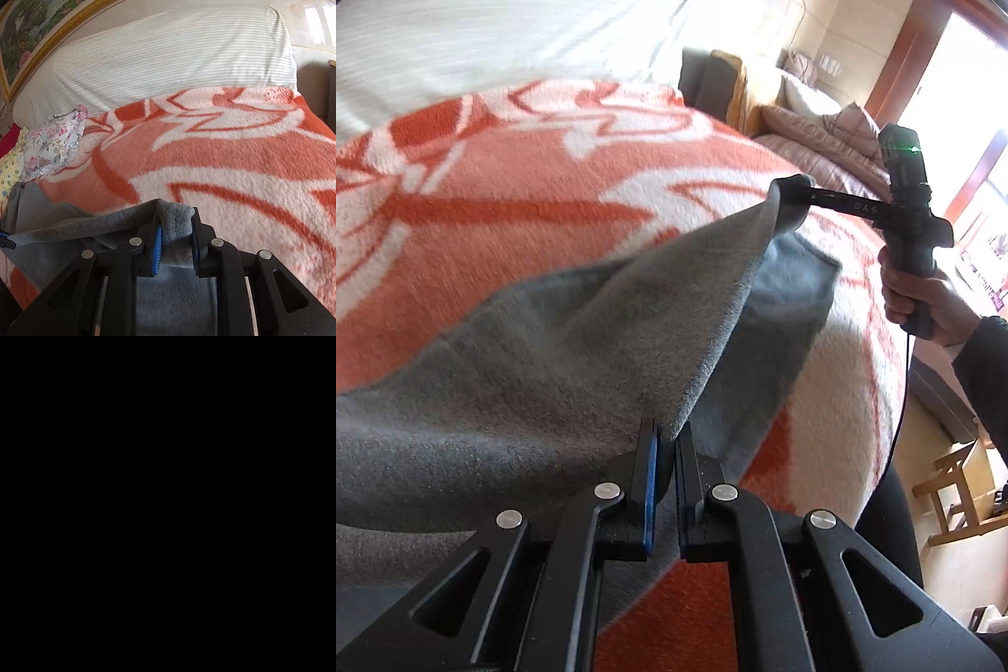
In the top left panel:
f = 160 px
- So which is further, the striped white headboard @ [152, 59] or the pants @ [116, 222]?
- the striped white headboard
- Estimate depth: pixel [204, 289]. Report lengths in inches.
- ~4.4 inches
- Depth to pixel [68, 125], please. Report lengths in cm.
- ~53.9 centimetres
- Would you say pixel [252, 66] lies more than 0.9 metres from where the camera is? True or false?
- false
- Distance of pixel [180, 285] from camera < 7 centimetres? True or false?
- false
